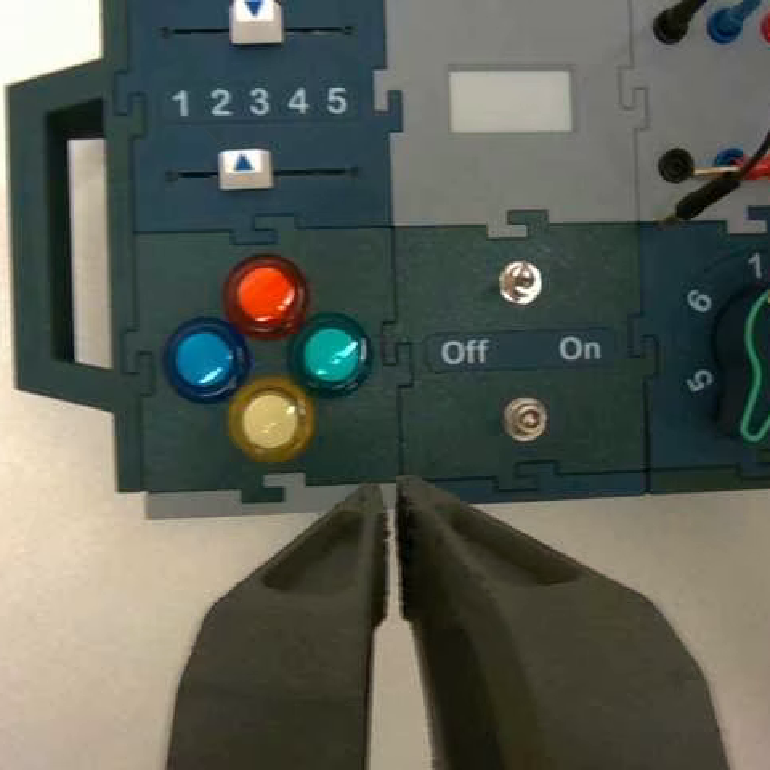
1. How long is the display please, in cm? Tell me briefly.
Estimated 5.0 cm.
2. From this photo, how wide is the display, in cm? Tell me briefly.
Looks like 2.5 cm.
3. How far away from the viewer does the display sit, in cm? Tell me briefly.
27.8 cm, roughly.
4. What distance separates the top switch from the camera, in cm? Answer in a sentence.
The top switch sits about 27.7 cm away.
